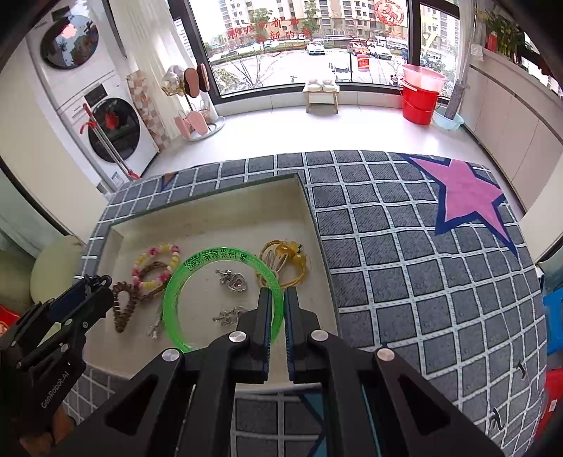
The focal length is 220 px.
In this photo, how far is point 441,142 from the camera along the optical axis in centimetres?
110.5

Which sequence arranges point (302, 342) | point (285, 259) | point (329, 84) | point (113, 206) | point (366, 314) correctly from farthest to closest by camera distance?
point (329, 84), point (113, 206), point (285, 259), point (366, 314), point (302, 342)

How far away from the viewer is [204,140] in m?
1.516

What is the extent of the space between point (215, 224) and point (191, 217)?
34 mm

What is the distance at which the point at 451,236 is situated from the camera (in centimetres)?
19.5

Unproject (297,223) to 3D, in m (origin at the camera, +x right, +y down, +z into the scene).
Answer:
(0.024, -0.019, 0.239)

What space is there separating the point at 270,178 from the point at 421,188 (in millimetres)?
204

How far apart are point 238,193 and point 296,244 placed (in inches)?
3.64

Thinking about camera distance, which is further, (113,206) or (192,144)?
(192,144)

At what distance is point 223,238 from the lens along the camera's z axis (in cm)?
24.6

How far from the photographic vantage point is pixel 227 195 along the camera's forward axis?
24.9 centimetres

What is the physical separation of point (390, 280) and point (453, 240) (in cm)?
10.5

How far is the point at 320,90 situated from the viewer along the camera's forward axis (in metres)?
1.300

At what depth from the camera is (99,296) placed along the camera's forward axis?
12.1cm

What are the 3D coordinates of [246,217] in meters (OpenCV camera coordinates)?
(-0.035, -0.026, 0.254)

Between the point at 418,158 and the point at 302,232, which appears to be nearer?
the point at 302,232

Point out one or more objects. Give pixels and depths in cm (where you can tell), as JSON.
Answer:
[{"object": "grey checked rug", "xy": [405, 264], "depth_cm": 19.3}, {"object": "yellow cord ornament", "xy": [285, 262]}, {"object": "green translucent bangle", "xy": [218, 254]}, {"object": "brown bead bracelet", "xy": [123, 309]}]

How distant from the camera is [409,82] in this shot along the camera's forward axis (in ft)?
3.429
